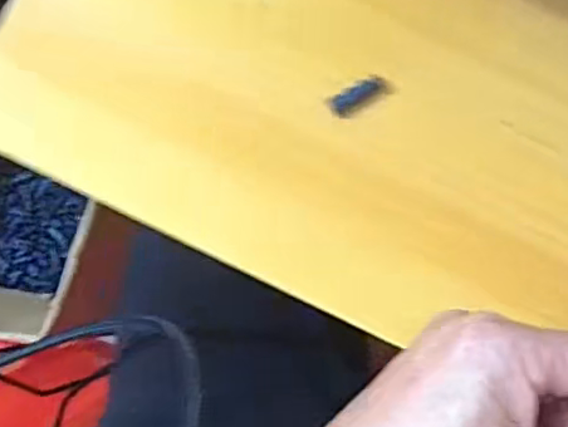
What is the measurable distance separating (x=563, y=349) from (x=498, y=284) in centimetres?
7.8

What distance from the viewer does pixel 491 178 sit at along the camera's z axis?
0.303 metres

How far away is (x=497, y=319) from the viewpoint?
0.741 feet

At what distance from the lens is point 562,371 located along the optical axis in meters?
0.226

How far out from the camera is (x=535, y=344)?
0.222 m

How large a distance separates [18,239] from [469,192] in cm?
58.4

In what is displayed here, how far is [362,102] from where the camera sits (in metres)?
0.303

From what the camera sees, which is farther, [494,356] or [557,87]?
[557,87]

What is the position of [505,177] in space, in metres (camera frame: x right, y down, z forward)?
(0.094, -0.015, 0.303)

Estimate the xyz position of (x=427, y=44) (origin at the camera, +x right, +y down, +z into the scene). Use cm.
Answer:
(6.3, -7.4, 31.8)

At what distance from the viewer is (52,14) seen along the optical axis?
1.006ft

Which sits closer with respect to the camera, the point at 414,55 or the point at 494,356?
the point at 494,356

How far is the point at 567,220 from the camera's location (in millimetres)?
303

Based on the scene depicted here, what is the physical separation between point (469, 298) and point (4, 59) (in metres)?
0.219

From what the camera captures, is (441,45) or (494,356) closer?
(494,356)

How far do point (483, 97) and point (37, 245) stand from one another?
584 millimetres

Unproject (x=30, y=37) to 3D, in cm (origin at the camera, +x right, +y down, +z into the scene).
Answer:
(-10.6, -7.4, 30.5)

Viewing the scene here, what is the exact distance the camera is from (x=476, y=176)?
30.3cm

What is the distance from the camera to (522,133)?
304mm

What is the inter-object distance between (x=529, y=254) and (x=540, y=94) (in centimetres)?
6.9

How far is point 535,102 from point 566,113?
0.55 inches
